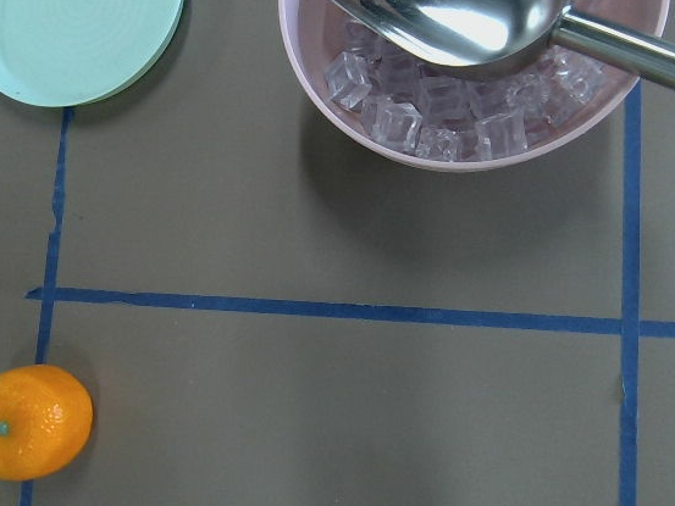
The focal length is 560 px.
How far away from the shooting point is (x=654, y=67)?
0.866 feet

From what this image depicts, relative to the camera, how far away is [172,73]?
16.50 inches

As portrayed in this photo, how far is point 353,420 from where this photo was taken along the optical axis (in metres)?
0.378

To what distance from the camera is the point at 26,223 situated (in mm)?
425

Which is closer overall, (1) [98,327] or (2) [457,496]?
(2) [457,496]

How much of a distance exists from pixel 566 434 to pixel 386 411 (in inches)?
4.52

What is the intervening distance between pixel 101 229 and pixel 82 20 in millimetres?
165

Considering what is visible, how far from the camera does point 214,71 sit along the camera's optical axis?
415 mm

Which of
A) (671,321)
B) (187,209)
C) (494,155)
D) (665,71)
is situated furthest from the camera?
(187,209)

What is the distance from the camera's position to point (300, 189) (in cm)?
39.7

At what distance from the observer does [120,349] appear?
40.6 cm

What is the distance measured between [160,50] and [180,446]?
285 mm

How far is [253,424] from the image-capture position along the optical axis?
387 millimetres

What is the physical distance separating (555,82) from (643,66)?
6.2cm

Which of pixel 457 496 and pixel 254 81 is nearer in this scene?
pixel 457 496

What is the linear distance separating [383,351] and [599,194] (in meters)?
0.175

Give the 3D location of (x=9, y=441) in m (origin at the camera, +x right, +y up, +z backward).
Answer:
(-0.207, -0.119, -0.353)

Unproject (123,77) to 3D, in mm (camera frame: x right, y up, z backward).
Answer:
(-158, 130, -415)

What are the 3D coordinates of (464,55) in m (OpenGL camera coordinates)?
(0.068, 0.106, -0.300)

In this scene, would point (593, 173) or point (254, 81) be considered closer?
point (593, 173)

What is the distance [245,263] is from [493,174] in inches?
7.14

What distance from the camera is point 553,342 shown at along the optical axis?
36.4cm

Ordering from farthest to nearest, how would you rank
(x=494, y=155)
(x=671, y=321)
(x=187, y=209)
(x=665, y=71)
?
1. (x=187, y=209)
2. (x=671, y=321)
3. (x=494, y=155)
4. (x=665, y=71)
